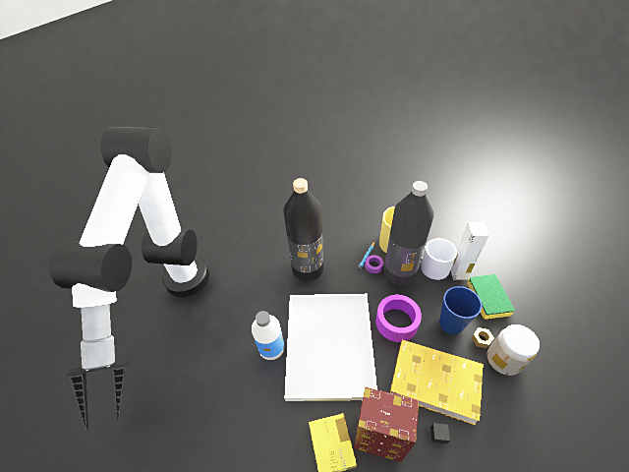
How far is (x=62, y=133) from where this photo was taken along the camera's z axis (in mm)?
1519

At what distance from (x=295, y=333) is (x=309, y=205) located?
0.32 metres

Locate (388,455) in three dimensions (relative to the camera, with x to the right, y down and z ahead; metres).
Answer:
(0.141, 0.417, 0.694)

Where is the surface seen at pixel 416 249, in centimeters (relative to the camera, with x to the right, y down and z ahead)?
(23.8, 3.1, 85.6)

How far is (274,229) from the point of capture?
111.9 centimetres

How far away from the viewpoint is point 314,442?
713 mm

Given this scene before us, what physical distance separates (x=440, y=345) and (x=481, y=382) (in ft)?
0.38

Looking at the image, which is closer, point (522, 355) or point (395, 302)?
point (522, 355)

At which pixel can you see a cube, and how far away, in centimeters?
(439, 433), 71.3 centimeters

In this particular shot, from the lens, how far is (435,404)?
0.74 m

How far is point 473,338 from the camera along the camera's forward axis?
86.0 cm

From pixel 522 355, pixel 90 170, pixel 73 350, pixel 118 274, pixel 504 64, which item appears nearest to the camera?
pixel 118 274

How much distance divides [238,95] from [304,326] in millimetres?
1196

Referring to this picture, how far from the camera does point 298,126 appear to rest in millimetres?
1484

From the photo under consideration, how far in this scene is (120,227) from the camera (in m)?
0.69

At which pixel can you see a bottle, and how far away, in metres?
(267,335), 0.772 metres

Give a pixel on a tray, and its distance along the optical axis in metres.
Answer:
[328, 348], 0.861 metres

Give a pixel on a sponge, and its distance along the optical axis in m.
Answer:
(490, 296), 0.908 m

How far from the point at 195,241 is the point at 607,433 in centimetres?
98.3

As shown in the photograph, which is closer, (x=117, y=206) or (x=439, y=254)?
(x=117, y=206)

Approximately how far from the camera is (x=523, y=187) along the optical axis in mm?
1199
